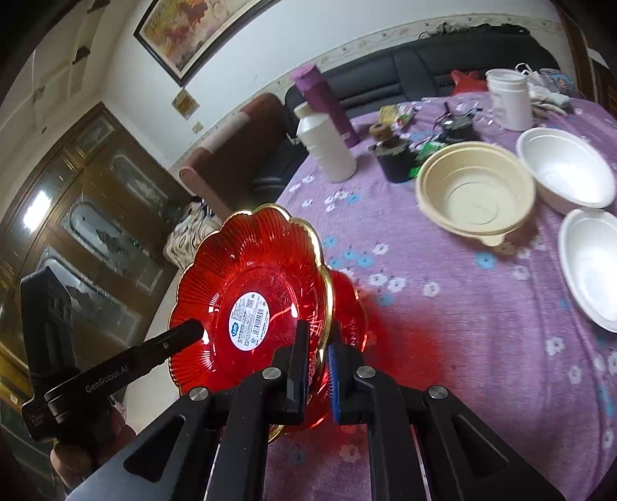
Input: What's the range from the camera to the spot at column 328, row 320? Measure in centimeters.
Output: Approximately 10.0 cm.
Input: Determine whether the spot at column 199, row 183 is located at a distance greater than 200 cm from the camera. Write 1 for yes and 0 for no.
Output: 0
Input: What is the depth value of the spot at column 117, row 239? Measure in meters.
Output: Approximately 2.116 m.
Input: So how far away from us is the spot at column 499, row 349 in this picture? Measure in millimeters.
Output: Approximately 149 mm.
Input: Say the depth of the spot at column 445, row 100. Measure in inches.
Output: Approximately 15.8 in.
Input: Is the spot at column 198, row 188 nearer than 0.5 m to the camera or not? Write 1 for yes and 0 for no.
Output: 0
